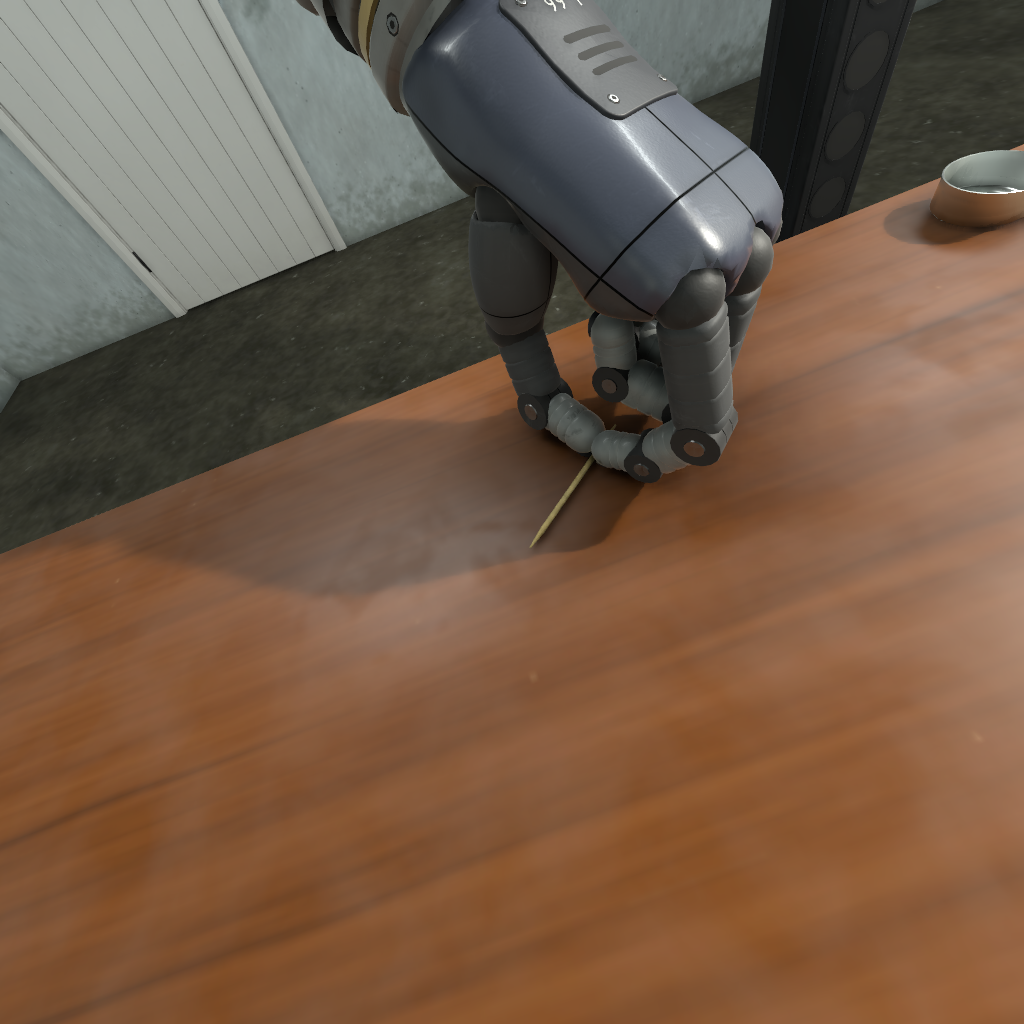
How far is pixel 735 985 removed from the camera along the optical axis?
9.8 centimetres

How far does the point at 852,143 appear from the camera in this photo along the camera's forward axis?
72.7 centimetres

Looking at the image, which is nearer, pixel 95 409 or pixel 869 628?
pixel 869 628

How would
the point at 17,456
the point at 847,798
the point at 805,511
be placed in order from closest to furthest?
1. the point at 847,798
2. the point at 805,511
3. the point at 17,456

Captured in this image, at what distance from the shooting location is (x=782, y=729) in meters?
0.121

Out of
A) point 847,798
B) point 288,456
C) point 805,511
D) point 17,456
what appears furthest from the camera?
point 17,456

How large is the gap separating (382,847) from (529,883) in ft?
0.139

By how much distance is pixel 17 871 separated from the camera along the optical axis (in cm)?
14.9

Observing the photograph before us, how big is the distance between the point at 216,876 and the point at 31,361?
10.388 ft

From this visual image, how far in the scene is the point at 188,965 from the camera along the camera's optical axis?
4.88 inches

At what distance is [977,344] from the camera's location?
172mm

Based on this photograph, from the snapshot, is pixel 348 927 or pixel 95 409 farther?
pixel 95 409

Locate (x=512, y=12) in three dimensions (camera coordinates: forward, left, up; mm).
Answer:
(106, 0, 115)

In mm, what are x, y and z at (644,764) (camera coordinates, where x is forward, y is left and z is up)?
(124, -36, -68)

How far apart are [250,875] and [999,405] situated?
28.0 cm

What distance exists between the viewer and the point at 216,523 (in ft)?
0.718

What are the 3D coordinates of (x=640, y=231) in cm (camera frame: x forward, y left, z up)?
(10.5, -2.9, 6.4)

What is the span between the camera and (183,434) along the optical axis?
1.652m

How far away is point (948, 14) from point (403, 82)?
135.49 inches

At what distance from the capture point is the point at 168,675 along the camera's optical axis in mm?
177

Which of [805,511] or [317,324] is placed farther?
[317,324]

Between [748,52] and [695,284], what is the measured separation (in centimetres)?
300.0

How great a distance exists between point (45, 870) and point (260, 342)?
2.121m
